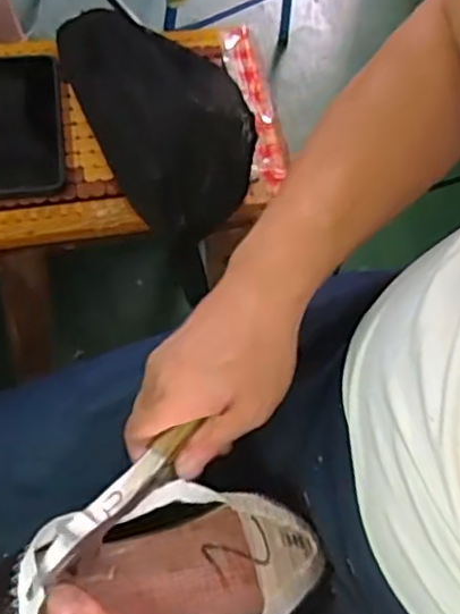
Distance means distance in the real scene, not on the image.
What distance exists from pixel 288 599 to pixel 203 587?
0.057m

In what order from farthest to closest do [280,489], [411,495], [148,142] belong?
[148,142], [280,489], [411,495]

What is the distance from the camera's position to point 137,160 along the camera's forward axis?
0.634 metres

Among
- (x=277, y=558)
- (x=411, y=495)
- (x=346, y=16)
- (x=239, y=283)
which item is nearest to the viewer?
(x=411, y=495)

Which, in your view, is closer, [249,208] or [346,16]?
[249,208]

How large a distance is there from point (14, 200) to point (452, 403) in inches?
18.43

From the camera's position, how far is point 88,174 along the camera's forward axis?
686 millimetres

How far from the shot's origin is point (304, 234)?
1.338 feet

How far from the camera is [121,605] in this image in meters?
0.387

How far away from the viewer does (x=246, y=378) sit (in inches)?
15.65

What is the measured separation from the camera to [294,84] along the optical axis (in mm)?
1352

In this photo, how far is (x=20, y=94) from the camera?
1.395 metres

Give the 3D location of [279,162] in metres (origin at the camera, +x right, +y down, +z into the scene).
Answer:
(0.050, -0.145, 0.716)

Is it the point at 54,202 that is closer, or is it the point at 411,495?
the point at 411,495

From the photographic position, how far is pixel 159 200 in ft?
2.116

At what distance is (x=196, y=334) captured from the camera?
40.0cm

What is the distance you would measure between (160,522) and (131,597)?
47mm

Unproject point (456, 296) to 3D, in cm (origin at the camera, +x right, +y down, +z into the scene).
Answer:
(11.5, -0.5, 36.6)

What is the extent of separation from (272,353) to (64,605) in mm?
170

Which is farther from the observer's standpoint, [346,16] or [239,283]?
[346,16]

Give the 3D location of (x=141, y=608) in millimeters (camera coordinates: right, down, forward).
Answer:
(-48, 164, 391)

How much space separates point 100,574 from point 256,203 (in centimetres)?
40.1

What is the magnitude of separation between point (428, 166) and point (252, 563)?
264 millimetres
